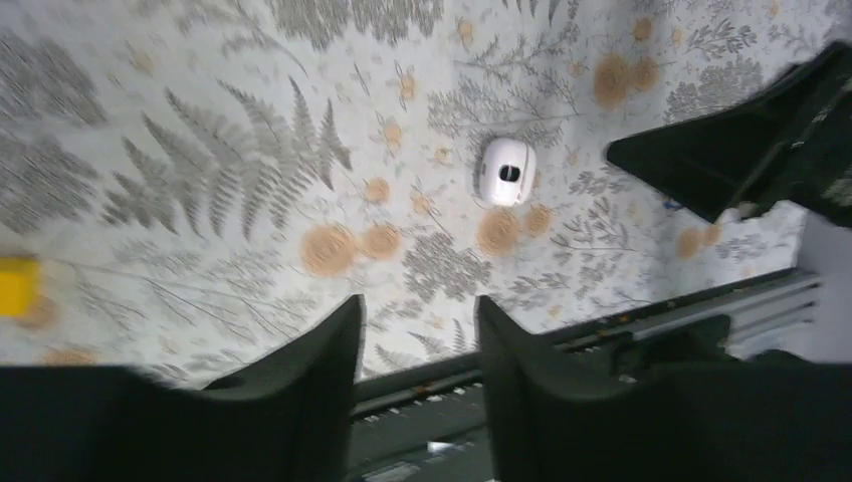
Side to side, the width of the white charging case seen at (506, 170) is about 4 centimetres.
